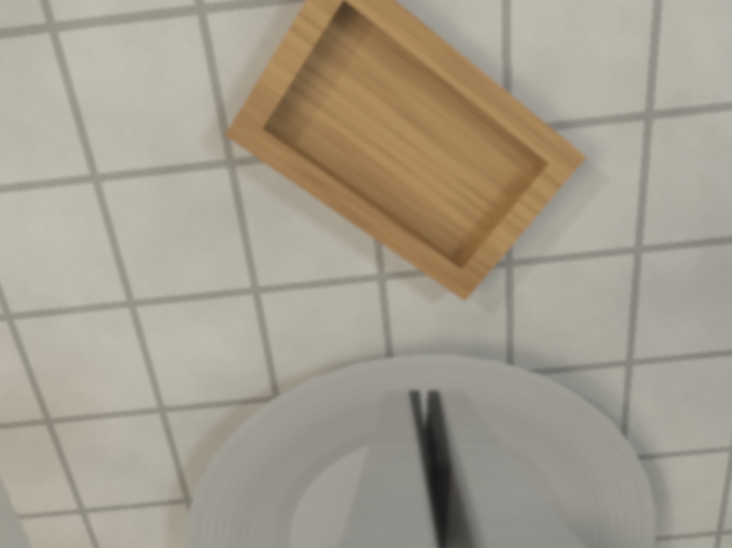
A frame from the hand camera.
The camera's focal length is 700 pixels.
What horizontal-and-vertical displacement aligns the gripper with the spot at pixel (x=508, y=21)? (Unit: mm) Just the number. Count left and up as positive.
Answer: -33, 50
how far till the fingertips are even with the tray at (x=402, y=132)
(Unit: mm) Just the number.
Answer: 127
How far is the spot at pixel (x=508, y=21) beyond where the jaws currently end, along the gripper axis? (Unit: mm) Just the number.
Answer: 131
